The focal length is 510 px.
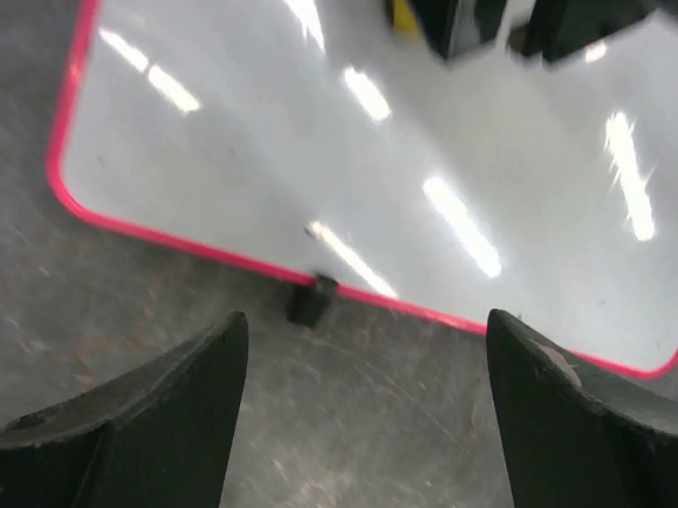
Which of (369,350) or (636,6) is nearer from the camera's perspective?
(636,6)

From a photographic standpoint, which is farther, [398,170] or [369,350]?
[369,350]

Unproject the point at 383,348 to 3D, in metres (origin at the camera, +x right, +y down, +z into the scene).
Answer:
(0.028, 0.059, 0.317)

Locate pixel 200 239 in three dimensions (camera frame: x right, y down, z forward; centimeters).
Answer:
(-7.1, -0.7, 26.7)

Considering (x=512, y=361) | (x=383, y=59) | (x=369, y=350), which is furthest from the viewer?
(x=369, y=350)

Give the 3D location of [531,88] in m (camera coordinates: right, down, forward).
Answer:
(0.110, -0.094, 0.282)

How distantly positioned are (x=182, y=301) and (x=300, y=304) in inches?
2.54

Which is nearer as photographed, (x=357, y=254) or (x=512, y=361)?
(x=512, y=361)

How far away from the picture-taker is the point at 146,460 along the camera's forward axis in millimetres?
82

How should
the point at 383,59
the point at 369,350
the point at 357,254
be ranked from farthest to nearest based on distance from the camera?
the point at 369,350
the point at 357,254
the point at 383,59

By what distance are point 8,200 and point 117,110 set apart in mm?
82

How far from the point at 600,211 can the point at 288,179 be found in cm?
19.8

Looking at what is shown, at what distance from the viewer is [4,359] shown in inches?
9.66

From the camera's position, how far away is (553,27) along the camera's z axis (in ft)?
0.427

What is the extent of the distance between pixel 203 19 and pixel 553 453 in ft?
0.750

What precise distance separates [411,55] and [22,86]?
21.6cm

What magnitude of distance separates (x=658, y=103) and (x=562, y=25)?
0.226 meters

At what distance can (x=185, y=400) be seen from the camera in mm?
98

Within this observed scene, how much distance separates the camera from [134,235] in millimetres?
286

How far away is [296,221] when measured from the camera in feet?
0.895

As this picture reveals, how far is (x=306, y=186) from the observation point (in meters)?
0.268

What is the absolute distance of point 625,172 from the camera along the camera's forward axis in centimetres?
30.9

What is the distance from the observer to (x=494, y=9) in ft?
0.481
